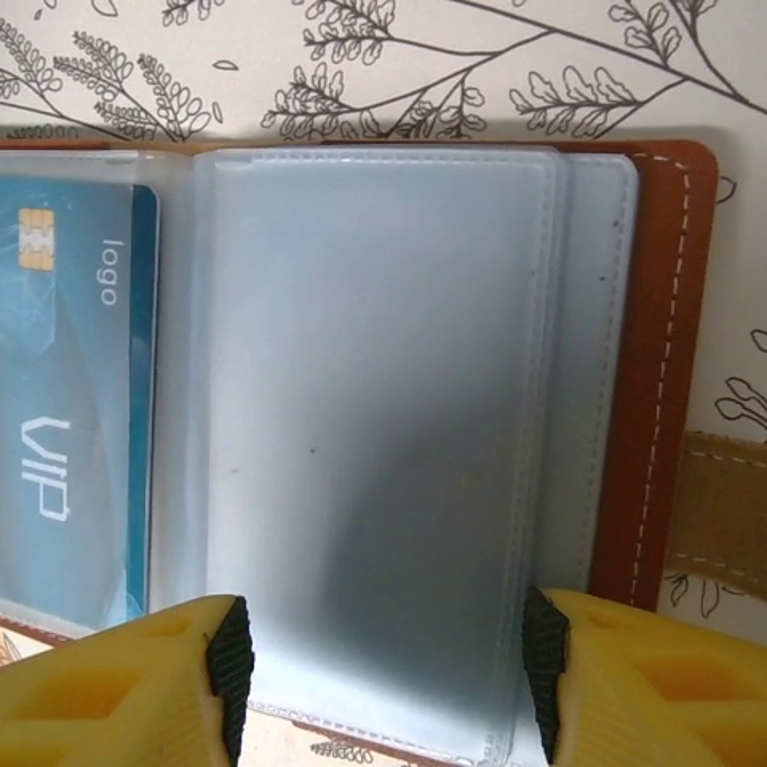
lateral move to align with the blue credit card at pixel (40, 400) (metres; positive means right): -0.066
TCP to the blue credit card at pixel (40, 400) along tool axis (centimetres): 3.7
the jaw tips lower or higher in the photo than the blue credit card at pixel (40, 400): lower
